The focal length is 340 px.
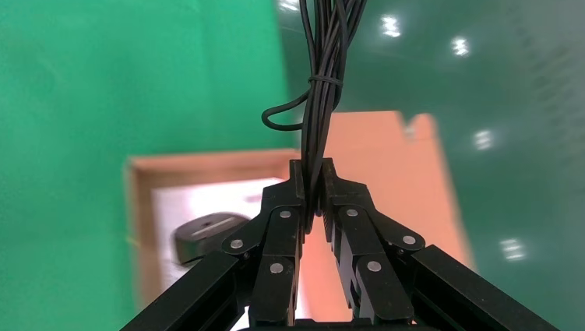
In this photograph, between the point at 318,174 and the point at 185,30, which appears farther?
the point at 185,30

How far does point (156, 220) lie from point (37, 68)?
0.185m

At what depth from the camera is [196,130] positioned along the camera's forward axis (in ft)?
1.279

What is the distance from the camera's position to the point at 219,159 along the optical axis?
0.370m

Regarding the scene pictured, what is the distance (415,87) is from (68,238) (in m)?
0.558

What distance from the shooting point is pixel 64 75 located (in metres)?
0.333

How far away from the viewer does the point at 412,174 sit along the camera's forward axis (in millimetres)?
467

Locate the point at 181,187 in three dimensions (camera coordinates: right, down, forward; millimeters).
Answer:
(-118, 23, 359)

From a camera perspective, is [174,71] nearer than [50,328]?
No

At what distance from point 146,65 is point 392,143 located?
0.323 m

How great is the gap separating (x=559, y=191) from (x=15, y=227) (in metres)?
0.827

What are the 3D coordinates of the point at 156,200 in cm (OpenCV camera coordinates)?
(-13.9, 3.6, 34.3)

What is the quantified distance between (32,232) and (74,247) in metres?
0.035

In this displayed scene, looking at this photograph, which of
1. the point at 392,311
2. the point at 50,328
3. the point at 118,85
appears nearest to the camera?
the point at 392,311

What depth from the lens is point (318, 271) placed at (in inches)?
14.32

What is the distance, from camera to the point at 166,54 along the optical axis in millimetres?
398

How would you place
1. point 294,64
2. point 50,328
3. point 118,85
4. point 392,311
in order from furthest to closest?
point 294,64, point 118,85, point 50,328, point 392,311

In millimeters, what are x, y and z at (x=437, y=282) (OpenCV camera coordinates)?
(38, 31, 88)

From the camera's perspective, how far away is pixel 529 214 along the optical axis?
1.947ft

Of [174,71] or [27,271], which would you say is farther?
[174,71]

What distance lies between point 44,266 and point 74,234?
3.4 centimetres

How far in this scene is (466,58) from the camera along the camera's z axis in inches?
26.33

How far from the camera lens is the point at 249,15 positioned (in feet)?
1.574
